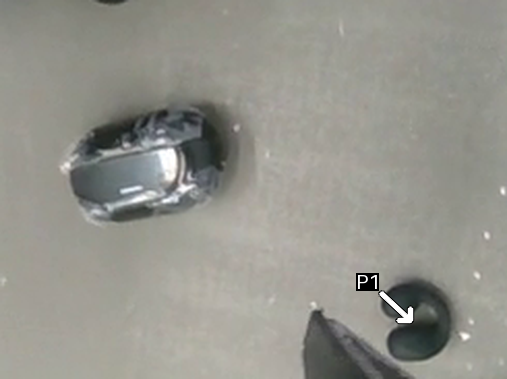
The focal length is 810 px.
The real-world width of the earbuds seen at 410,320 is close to 1.8 cm.
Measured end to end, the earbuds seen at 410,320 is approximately 2.8 cm.
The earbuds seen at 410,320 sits 28.6 cm from the camera.
